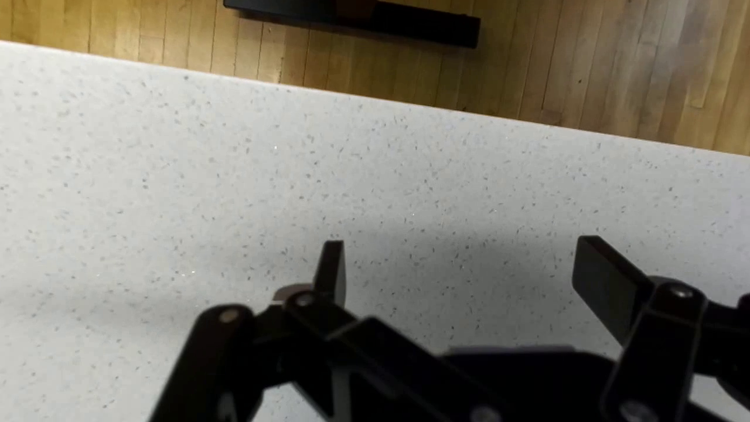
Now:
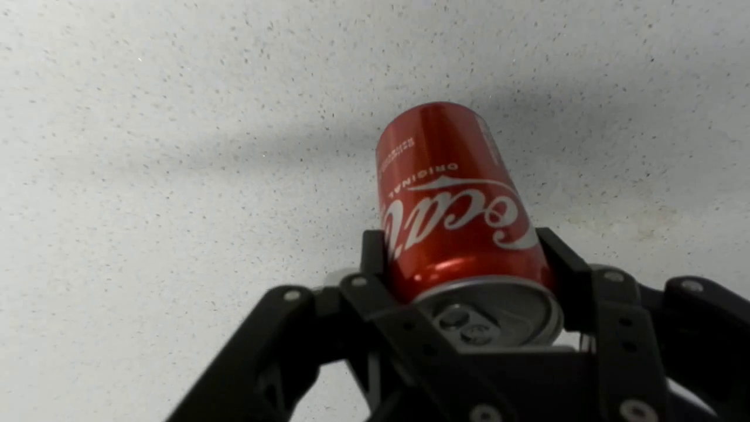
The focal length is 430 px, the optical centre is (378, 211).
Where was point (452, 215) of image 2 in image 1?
moved
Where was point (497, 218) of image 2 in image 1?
moved
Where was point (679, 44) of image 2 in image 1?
hidden
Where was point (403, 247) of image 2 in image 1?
moved
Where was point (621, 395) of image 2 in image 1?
on the gripper
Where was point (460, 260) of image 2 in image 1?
moved
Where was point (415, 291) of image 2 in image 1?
moved
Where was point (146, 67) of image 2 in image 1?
[114, 266]
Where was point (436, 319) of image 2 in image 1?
moved
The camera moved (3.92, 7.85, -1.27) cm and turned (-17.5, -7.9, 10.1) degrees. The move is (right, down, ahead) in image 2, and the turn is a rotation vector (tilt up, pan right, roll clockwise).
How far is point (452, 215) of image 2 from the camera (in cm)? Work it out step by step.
Match in image 1: it moved, so can't triangulate
Depth: about 13.6 cm
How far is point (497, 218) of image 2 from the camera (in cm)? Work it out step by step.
Match in image 1: it moved, so can't triangulate
Depth: about 13.6 cm
